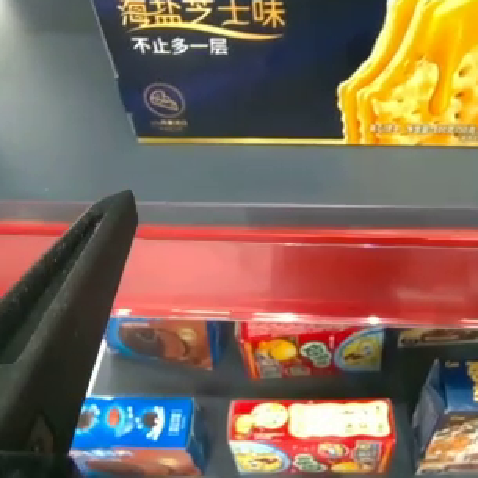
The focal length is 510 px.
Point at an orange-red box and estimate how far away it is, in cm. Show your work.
Position in the image: (292, 434)
Edges: (229, 435), (394, 435)
Apparent size = 394 - 229 = 165 px
Actual size ~ 13.9 cm
Depth = focal length * actual size / apparent size = 510 * 13.9 / 165 = 43.0 cm
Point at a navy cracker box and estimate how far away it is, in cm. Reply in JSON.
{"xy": [300, 49], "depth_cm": 17.5}
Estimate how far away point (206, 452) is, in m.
0.480
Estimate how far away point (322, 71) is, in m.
0.181
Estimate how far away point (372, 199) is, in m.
0.188
